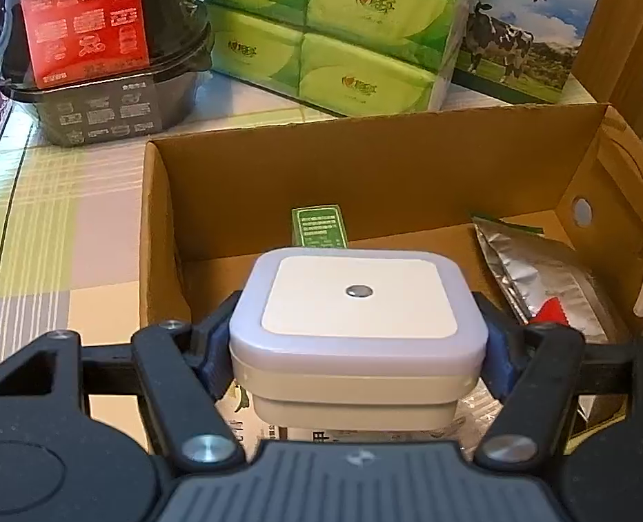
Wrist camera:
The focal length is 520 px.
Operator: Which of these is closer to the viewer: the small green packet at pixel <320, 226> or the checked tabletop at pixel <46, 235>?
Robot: Looking at the small green packet at pixel <320, 226> and the checked tabletop at pixel <46, 235>, what sits nearer the lens is the small green packet.
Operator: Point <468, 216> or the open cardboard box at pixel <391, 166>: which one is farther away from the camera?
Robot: In this photo, of point <468, 216> and the open cardboard box at pixel <391, 166>, the more distant one is point <468, 216>.
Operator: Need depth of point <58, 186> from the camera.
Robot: The z-distance from the camera to point <58, 186> is 42.6 centimeters.
